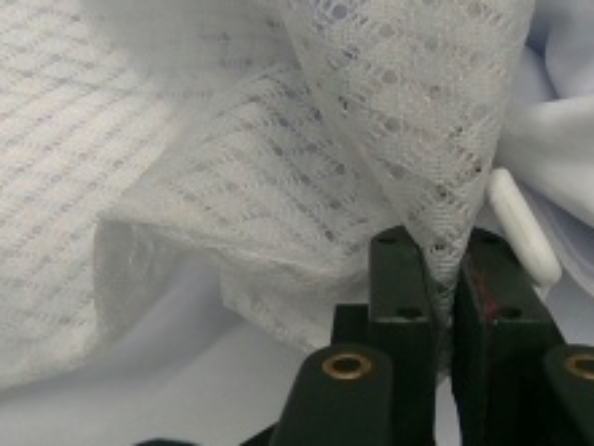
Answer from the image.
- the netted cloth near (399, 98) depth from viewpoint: 8.6cm
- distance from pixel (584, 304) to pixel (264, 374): 8.7cm
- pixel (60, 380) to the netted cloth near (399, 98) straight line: 11.2cm
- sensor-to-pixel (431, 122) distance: 8.5cm
